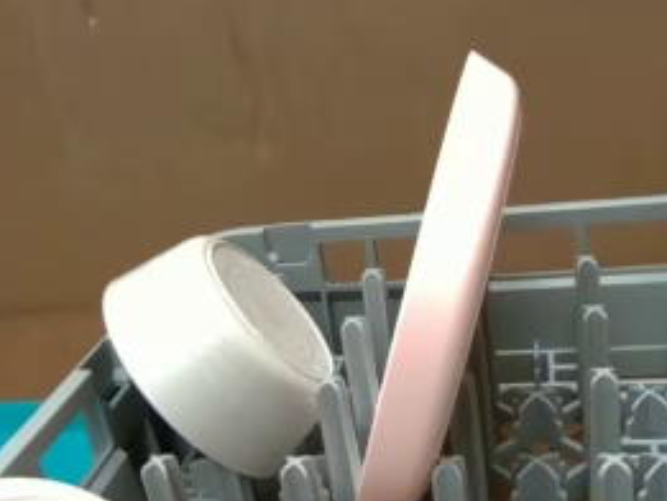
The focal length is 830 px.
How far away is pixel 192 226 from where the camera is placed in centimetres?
64.1

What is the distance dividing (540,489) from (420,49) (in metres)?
0.32

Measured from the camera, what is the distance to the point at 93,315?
0.68m

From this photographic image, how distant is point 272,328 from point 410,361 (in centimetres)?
13.3

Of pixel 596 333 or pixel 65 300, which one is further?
pixel 65 300

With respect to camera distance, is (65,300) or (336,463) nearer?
(336,463)

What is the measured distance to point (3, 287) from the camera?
0.70 metres

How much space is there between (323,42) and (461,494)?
1.232ft

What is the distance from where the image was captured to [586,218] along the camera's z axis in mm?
434

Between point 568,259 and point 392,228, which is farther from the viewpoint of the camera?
point 568,259

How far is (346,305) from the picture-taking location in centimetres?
48.3

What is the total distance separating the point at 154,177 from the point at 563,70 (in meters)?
0.30

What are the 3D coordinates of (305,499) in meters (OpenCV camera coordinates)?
(-0.010, 0.086, 0.281)

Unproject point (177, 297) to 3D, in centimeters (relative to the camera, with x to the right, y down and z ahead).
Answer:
(-6.4, 2.0, 34.1)

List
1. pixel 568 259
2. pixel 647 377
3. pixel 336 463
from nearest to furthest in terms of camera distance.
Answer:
1. pixel 336 463
2. pixel 647 377
3. pixel 568 259

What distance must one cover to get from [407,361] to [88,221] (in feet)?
1.55

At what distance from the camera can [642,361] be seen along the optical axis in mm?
439

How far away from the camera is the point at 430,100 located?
0.57m

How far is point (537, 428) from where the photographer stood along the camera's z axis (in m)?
0.40

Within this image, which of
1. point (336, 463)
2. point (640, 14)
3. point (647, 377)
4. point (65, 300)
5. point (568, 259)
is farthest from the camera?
point (65, 300)

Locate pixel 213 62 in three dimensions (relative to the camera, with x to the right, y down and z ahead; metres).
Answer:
(-0.083, -0.129, 0.587)

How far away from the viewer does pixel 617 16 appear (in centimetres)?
53.0
